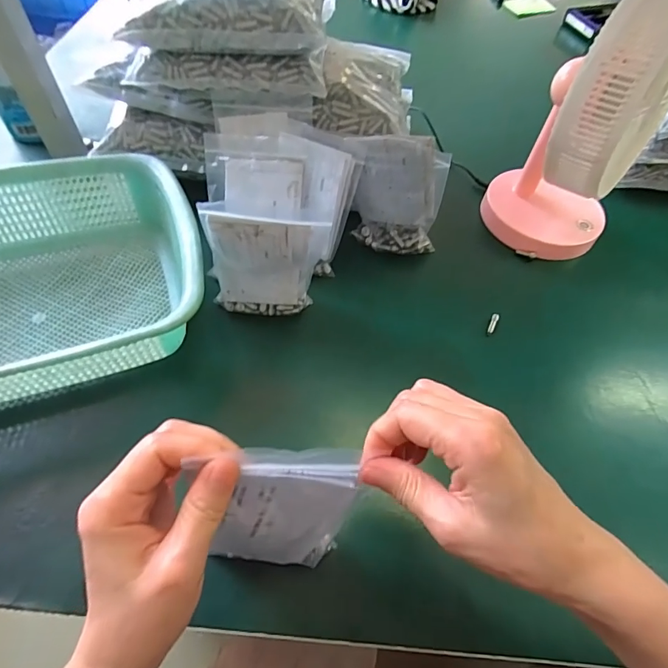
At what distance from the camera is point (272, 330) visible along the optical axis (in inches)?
17.91

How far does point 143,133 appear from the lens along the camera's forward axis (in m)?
0.47

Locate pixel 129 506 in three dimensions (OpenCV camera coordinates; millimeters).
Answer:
(-89, 75, 190)

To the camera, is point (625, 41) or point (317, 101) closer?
point (625, 41)

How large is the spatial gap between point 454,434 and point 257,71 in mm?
381

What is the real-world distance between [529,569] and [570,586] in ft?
0.06

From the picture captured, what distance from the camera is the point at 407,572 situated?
307 mm

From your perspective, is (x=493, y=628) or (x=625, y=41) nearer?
(x=493, y=628)

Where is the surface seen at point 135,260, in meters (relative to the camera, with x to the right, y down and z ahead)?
(-0.200, -0.074, 0.438)

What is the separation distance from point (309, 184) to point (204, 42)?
150 millimetres

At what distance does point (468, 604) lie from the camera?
290 millimetres

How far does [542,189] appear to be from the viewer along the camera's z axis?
0.52 metres

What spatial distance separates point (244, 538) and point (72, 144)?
0.49 meters

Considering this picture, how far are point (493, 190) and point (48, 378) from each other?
1.634ft

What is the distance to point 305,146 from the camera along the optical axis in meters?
0.39

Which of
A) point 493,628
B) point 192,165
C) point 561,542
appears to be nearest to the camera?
point 561,542

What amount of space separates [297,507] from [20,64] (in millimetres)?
495

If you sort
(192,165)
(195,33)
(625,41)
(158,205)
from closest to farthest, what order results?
(625,41) → (195,33) → (158,205) → (192,165)

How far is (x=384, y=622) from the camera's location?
0.29 meters

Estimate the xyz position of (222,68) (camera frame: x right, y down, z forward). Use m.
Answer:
(-0.104, -0.249, 0.406)

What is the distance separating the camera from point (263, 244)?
1.122 ft

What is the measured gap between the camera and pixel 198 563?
191 millimetres

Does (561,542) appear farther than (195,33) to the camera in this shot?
No
